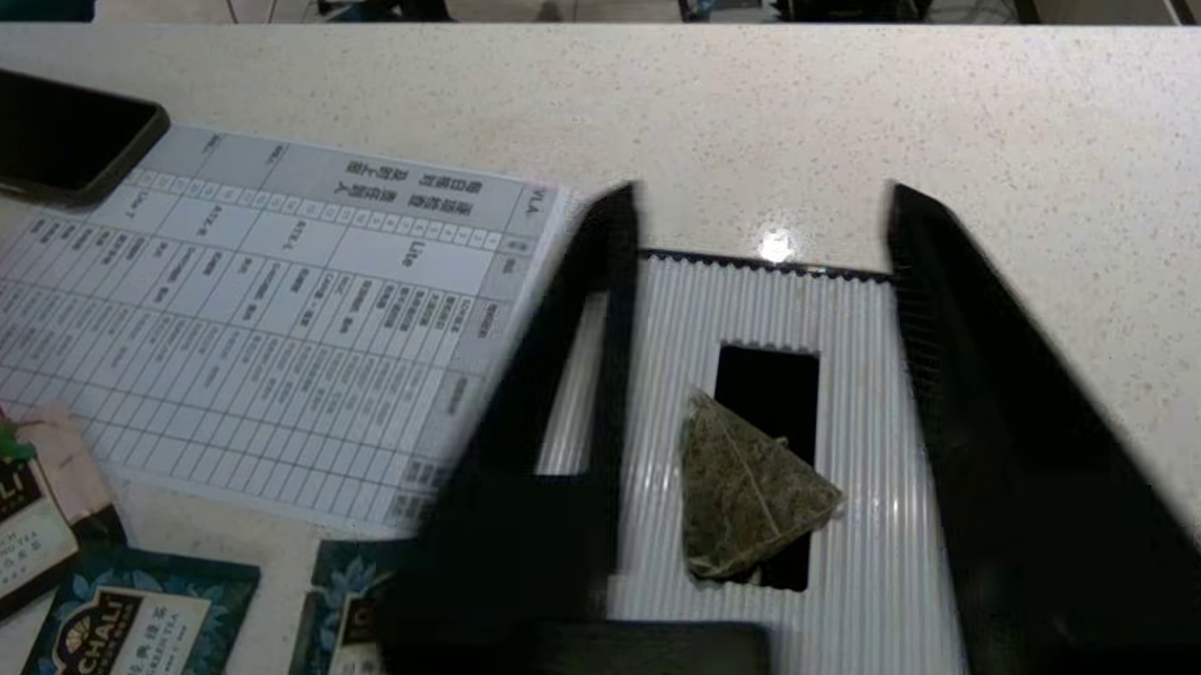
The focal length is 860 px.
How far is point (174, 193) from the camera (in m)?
0.498
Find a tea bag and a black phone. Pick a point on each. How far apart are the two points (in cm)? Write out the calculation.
Tea bag: at (749, 494), depth ≈ 23.2 cm
Black phone: at (11, 129), depth ≈ 51.3 cm
Difference in the image plane ≈ 45.0 cm
Depth difference = 51.3 − 23.2 = 28.1 cm
Total distance = √(difference in the image plane² + depth difference²) = √(45.0² + 28.1²) = 53.1 cm
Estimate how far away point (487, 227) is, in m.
0.482
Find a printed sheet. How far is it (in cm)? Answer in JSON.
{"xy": [246, 296], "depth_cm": 45.6}
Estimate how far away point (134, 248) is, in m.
0.475
